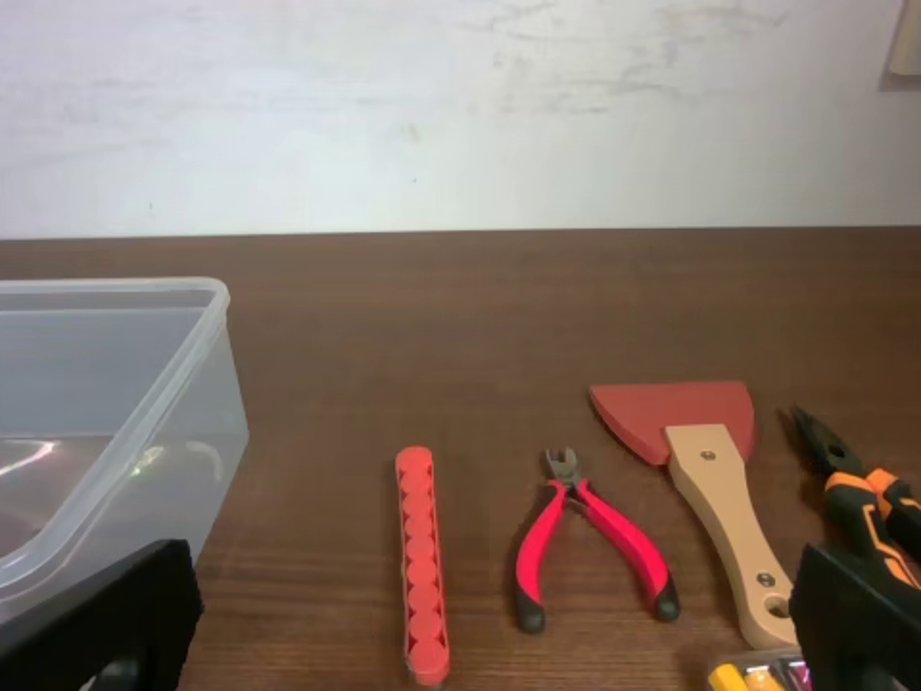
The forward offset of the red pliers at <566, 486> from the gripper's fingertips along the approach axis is 188 mm.
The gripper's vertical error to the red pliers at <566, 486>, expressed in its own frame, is 128 mm down.
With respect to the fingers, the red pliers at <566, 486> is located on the right.
